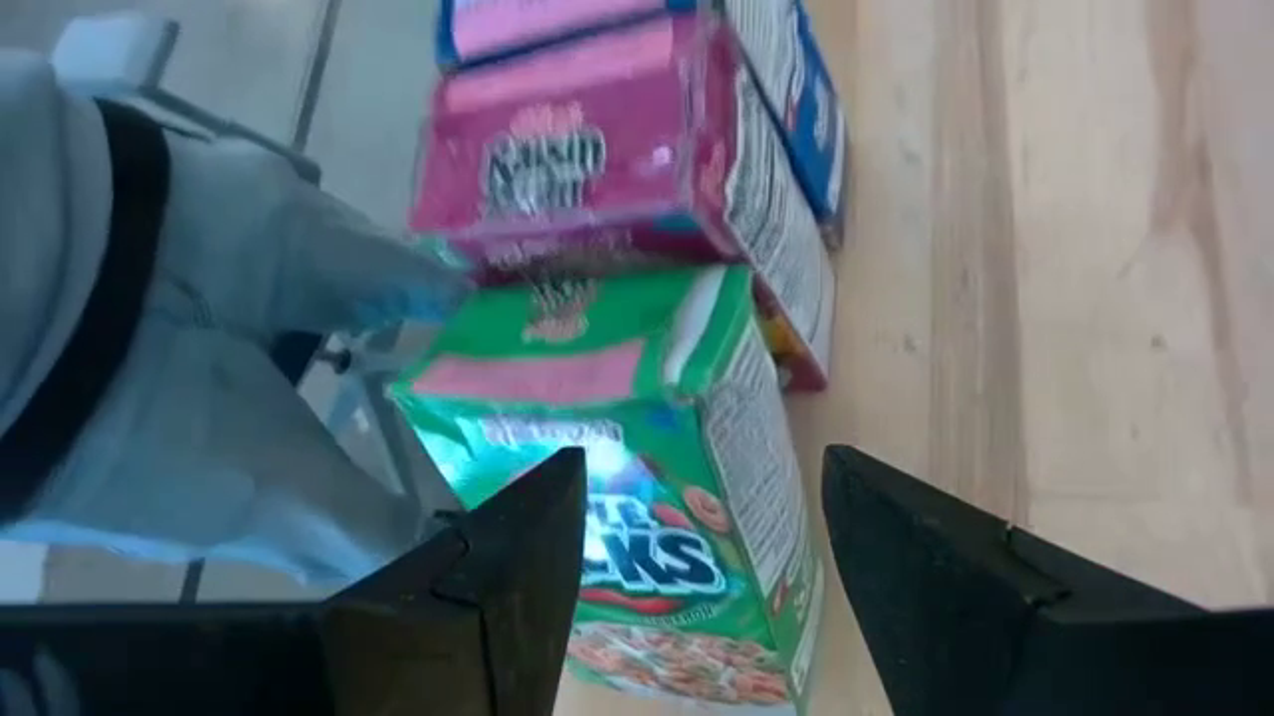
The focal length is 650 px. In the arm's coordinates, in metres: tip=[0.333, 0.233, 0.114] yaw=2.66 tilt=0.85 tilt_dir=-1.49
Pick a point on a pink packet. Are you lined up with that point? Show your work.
Pink packet: at (578, 162)
Where the gripper would land, going straight down: (733, 479)
Gap right in the image ≈ -0.018 m
Gap up in the image ≈ 0.057 m
Image right, in the arm's axes = (cos(yaw), sin(yaw)) = (cos(2.66), sin(2.66)) = (-0.886, 0.463)
Image up, in the arm's axes = (-sin(yaw), cos(yaw)) = (-0.463, -0.886)
Move = gap right × image right + gap up × image up = -0.018 × (-0.886, 0.463) + 0.057 × (-0.463, -0.886) = (-0.010, -0.059) m
Goal = tip + move = (0.333, 0.233) + (-0.010, -0.059) = (0.323, 0.174) m
Distance to move = √((-0.010)² + (-0.059)²) = 0.060 m
Lined up (within 0.02 m)? 0.060 ≥ 0.02, so no
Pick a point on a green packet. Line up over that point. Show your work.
Green packet: at (620, 496)
Where the gripper would land, going straight down: (733, 479)
Gap right in the image ≈ -0.023 m
Gap up in the image ≈ -0.003 m
Image right, in the arm's axes = (cos(yaw), sin(yaw)) = (cos(2.66), sin(2.66)) = (-0.886, 0.463)
Image up, in the arm's axes = (-sin(yaw), cos(yaw)) = (-0.463, -0.886)
Move = gap right × image right + gap up × image up = -0.023 × (-0.886, 0.463) + (-0.003) × (-0.463, -0.886) = (0.022, -0.008) m
Goal = tip + move = (0.333, 0.233) + (0.022, -0.008) = (0.355, 0.225) m
Distance to move = √(0.022² + (-0.008)²) = 0.023 m
Lined up to begin with (within 0.02 m)? 0.023 ≥ 0.02, so no
